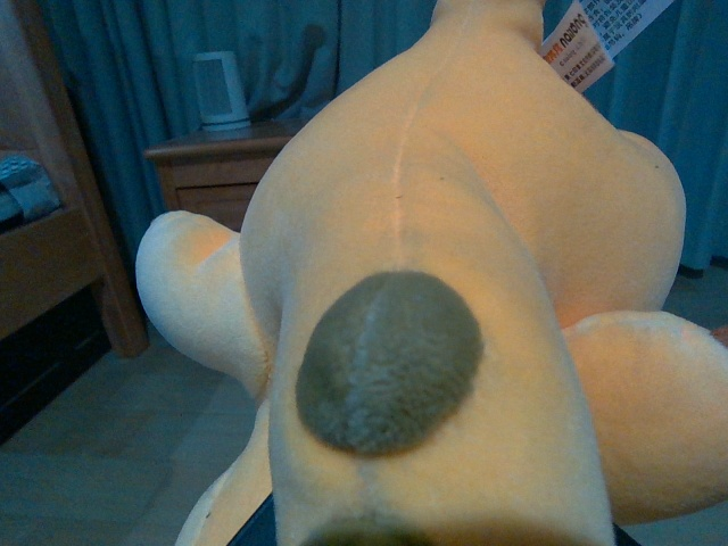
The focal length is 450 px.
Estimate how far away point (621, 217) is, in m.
0.102
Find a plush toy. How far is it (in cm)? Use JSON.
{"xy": [436, 295], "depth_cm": 5.7}
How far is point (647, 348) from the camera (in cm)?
8.0
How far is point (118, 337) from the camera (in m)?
1.202
